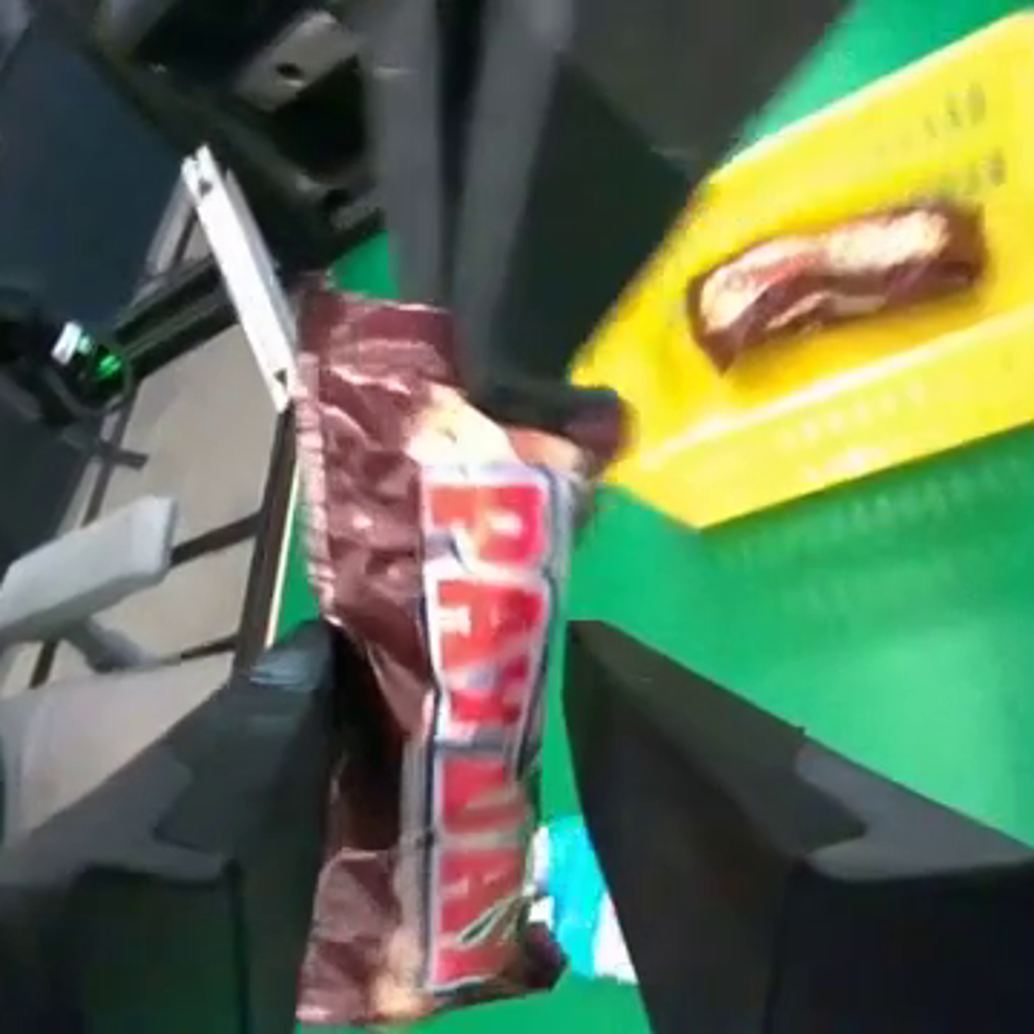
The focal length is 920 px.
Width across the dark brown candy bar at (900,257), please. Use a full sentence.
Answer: To grasp the dark brown candy bar at (900,257), the gripper must open about 30 mm.
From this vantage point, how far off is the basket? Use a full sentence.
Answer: Measured from the camera, the basket is 282 mm away.
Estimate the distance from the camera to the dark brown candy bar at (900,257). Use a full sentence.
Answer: Along the camera's viewing axis, the dark brown candy bar at (900,257) is 283 mm out.
